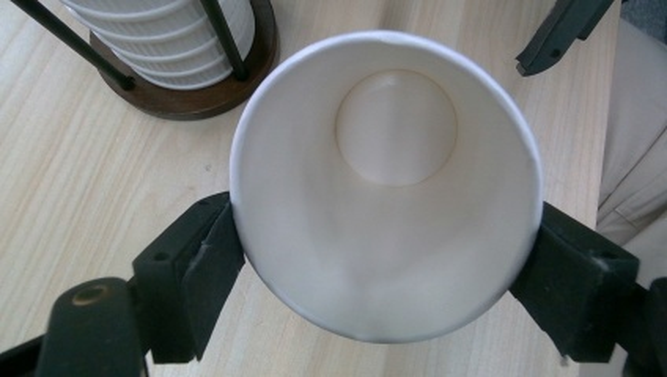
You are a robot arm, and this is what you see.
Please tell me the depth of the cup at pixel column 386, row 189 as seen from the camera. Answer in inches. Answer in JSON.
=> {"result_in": 5.8}
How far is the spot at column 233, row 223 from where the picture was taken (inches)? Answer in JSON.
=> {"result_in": 3.5}
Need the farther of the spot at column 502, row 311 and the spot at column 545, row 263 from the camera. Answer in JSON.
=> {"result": "spot at column 502, row 311"}
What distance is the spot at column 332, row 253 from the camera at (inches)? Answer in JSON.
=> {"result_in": 4.2}
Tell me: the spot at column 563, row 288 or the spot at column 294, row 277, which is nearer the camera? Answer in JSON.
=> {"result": "spot at column 563, row 288"}
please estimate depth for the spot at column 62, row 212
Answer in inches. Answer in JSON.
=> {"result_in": 7.4}
